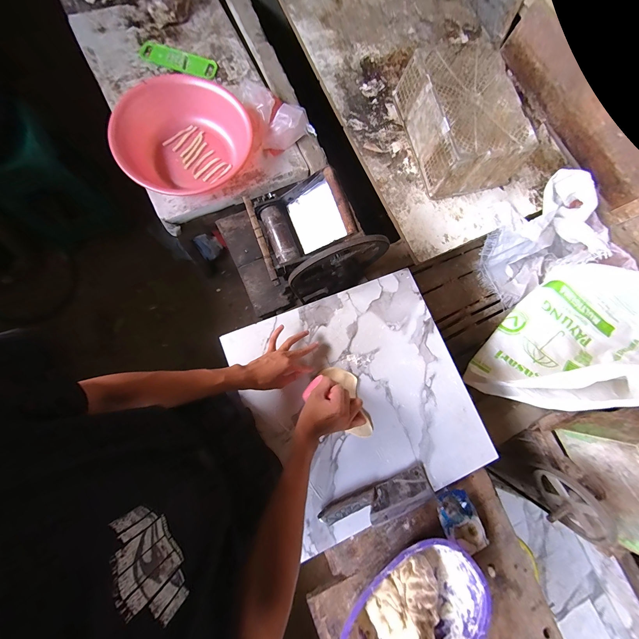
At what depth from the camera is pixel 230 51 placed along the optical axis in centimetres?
109.6

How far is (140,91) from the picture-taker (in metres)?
0.888

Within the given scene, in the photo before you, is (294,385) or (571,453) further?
(571,453)

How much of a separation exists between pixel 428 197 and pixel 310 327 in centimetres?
71.4

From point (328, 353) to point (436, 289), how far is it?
699 millimetres

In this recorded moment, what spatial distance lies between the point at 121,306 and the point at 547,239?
6.330 ft

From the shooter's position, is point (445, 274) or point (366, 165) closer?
point (366, 165)

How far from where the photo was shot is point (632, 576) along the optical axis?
1308 millimetres

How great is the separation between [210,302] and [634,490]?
165.0 centimetres

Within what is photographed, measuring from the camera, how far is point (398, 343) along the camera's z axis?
679mm

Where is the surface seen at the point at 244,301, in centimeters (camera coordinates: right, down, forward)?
(-40.1, -9.7, 149.2)

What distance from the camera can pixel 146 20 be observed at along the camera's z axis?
108.8 cm

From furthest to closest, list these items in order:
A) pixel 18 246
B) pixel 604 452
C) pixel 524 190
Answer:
pixel 18 246
pixel 524 190
pixel 604 452

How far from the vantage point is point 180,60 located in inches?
41.42

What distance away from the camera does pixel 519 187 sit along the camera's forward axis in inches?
42.26

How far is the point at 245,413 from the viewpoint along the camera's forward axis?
0.588 metres

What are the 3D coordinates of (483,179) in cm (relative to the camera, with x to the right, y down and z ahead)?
(59.4, -50.9, 101.5)

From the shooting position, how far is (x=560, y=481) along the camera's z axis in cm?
82.1

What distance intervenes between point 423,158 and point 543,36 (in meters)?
0.674

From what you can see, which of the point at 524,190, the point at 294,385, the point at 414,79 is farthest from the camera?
the point at 524,190

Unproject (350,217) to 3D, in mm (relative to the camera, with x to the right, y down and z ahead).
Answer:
(72, -234, 638)

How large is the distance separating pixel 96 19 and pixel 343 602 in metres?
1.957
